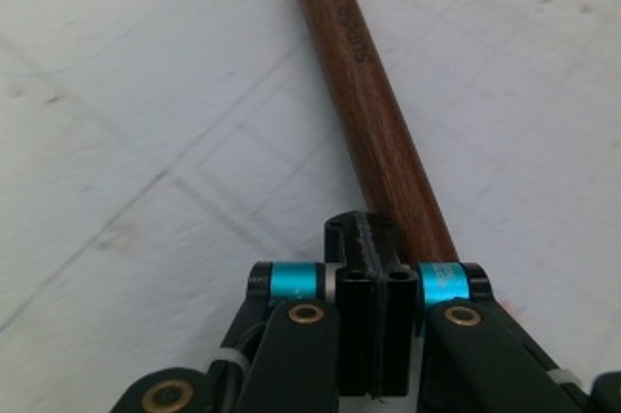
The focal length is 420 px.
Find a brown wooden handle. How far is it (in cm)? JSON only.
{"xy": [397, 193], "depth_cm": 9.2}
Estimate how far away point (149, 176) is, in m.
0.122
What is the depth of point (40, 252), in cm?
11.3
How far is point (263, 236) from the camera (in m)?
0.116
